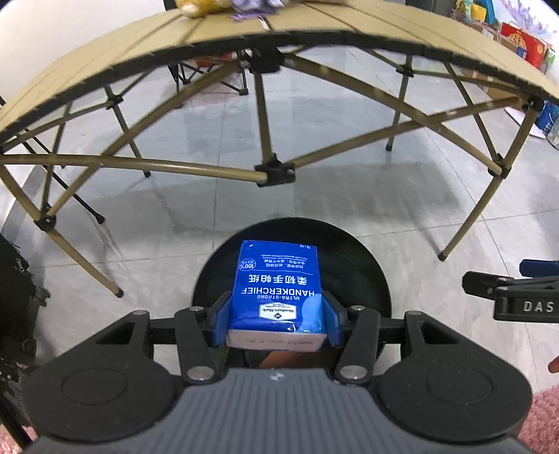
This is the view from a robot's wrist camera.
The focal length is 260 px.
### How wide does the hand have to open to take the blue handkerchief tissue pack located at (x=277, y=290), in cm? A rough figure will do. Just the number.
5

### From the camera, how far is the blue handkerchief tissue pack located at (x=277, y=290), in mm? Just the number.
140

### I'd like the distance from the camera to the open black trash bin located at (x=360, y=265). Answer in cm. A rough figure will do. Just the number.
30

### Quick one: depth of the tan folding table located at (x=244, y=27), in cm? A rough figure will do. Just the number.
14

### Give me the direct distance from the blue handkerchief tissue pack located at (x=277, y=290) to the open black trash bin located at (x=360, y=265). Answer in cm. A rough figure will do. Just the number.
19

